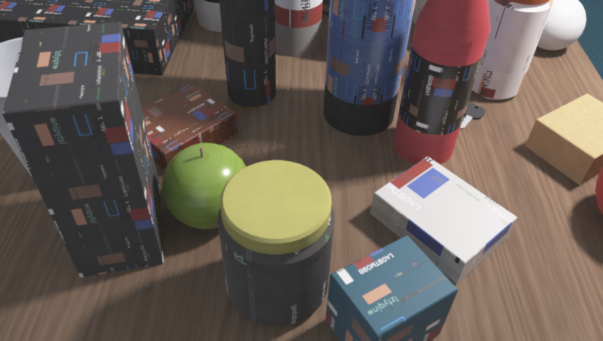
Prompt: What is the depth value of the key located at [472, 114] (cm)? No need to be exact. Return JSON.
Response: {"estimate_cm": 57}

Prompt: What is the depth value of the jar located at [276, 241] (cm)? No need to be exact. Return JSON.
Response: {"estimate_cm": 32}

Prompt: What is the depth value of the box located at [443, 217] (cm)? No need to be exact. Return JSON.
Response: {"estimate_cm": 44}

